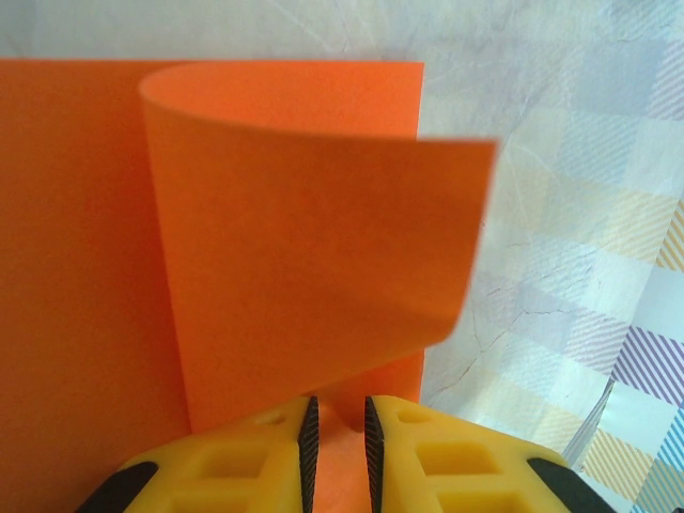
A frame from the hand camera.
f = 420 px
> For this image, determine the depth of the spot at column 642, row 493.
23.7 inches.
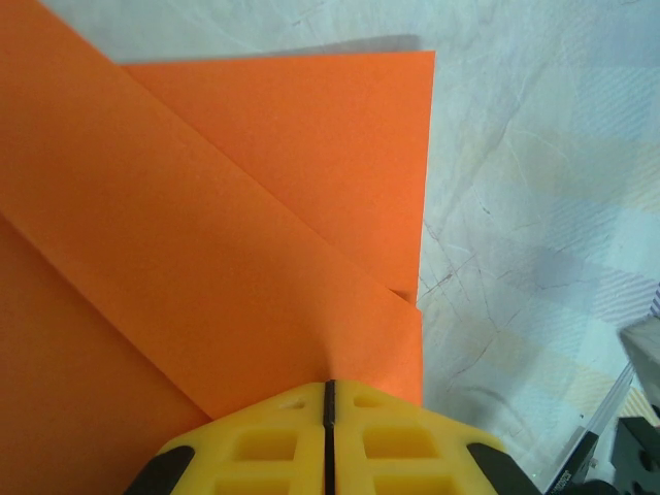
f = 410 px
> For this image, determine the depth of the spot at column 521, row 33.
4.2 inches.
